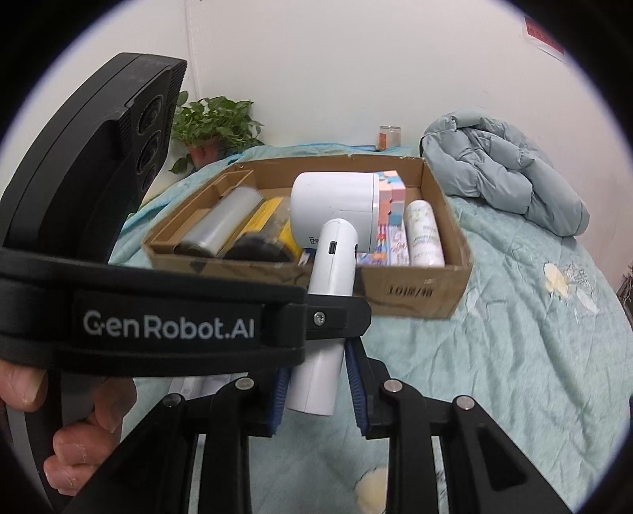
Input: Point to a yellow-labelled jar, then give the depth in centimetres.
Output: x=269, y=225, 26 cm
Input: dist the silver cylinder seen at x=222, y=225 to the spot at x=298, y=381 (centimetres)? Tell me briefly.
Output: Roughly 25 cm.
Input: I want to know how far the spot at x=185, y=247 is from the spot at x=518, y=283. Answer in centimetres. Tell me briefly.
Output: It's about 45 cm.
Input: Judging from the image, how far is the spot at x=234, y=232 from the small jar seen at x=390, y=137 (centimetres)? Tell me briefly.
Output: Roughly 76 cm.
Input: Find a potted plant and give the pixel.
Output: x=214, y=127
